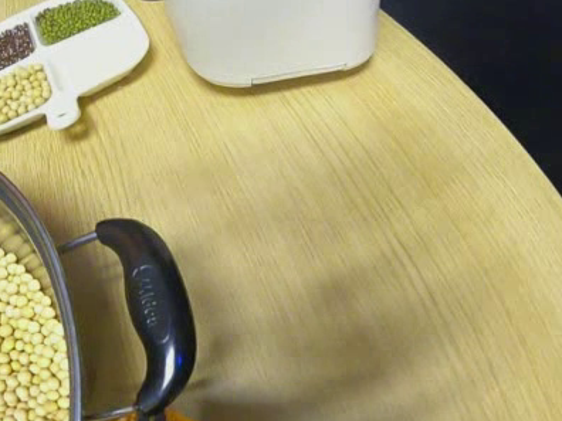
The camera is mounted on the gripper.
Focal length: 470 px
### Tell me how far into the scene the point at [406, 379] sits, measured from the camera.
172 mm

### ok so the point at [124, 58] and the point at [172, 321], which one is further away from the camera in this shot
The point at [124, 58]

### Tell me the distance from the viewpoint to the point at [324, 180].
224 mm

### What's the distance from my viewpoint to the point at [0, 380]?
164 mm

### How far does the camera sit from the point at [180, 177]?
225 mm

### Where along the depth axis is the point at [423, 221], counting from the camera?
211 mm

